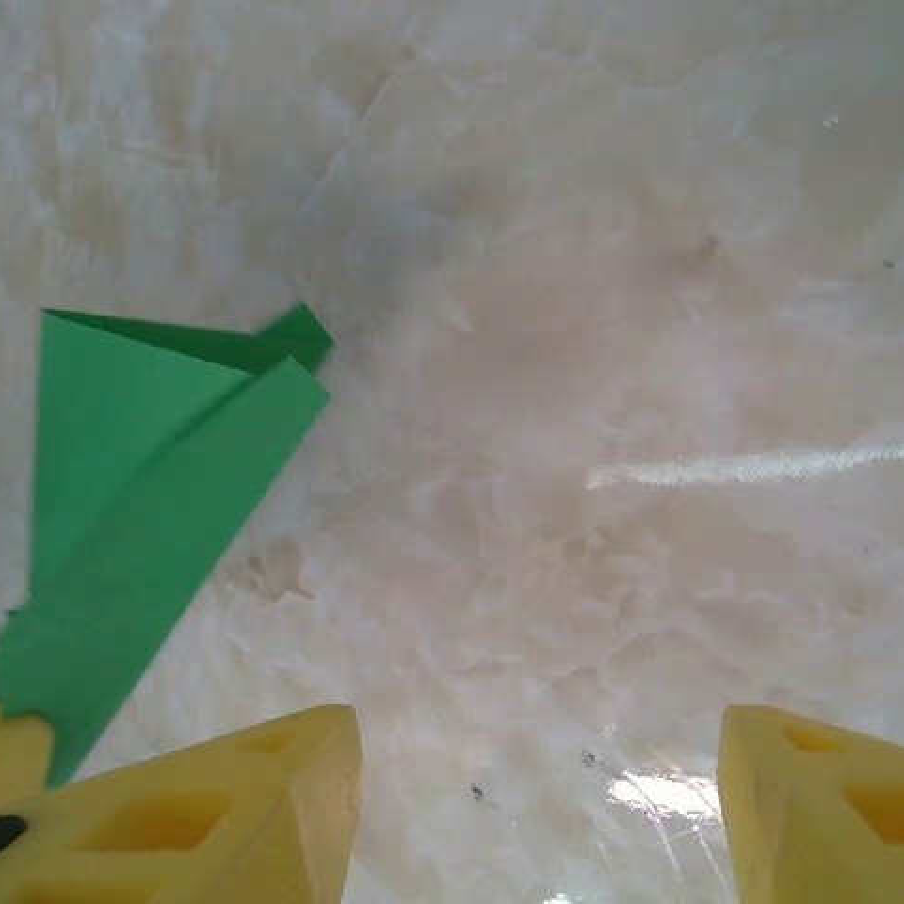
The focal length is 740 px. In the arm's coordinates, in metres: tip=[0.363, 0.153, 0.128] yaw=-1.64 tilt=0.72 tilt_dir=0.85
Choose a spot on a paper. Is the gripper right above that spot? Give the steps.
Paper: at (170, 424)
Spot straight below the gripper: (798, 583)
Error right in the picture ≈ -0.118 m
Error up in the picture ≈ 0.041 m
Picture right, in the arm's axes = (cos(yaw), sin(yaw)) = (cos(-1.64), sin(-1.64)) = (-0.069, -0.998)
Picture up, in the arm's axes = (-sin(yaw), cos(yaw)) = (0.998, -0.069)
Move = error right * picture right + error up * picture up = -0.118 * (-0.069, -0.998) + 0.041 * (0.998, -0.069) = (0.049, 0.115) m
Target = tip + move = (0.363, 0.153) + (0.049, 0.115) = (0.412, 0.268) m
Length of the move = sqrt(0.049^2 + 0.115^2) = 0.125 m
Lined up (within 0.02 m)? 0.125 >= 0.02, so no
